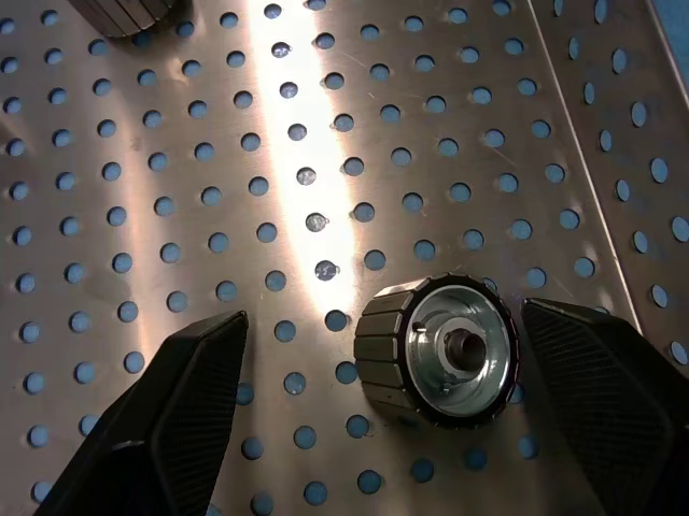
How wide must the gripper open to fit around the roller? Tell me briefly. That'd be about 4 cm.
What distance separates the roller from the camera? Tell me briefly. The camera is 9 cm from the roller.
